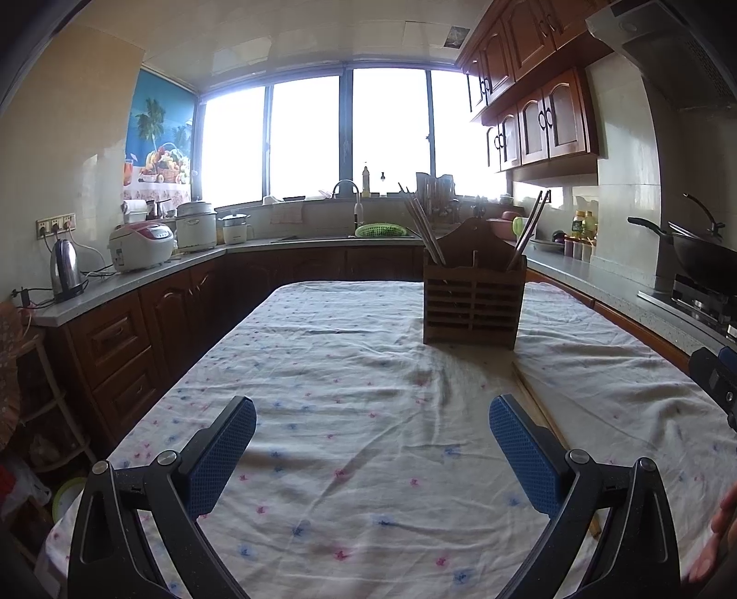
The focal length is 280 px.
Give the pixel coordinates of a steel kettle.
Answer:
[65,270]

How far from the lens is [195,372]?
35.8 centimetres

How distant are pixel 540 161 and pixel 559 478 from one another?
169.4 cm

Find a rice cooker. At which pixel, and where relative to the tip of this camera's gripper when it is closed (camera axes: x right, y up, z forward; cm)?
(141, 247), offset (-106.5, 34.8, 83.0)

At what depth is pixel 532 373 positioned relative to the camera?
350 millimetres

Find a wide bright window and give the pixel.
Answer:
(350, 138)

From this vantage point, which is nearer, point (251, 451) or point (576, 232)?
point (251, 451)

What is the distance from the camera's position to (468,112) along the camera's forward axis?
1.768m

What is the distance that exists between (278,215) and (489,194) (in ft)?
5.618

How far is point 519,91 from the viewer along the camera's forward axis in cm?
108.5

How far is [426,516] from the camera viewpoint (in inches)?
6.76

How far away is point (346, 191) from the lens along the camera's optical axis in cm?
196.0

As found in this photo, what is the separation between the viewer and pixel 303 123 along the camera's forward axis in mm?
1848

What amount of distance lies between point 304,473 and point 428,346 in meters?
0.282

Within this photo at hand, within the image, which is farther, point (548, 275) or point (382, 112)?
point (382, 112)

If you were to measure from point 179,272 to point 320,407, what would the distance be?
125.9 cm

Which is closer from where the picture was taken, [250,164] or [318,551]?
[318,551]

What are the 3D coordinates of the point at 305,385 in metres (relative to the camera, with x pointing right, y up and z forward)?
(-0.084, -0.088, 0.342)

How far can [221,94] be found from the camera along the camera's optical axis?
1.749 meters

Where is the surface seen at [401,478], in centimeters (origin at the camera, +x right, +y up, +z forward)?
(2.4, -13.7, 21.0)

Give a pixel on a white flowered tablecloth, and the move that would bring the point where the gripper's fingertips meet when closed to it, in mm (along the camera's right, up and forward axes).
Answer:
[359, 415], offset (-13, -71, 159)
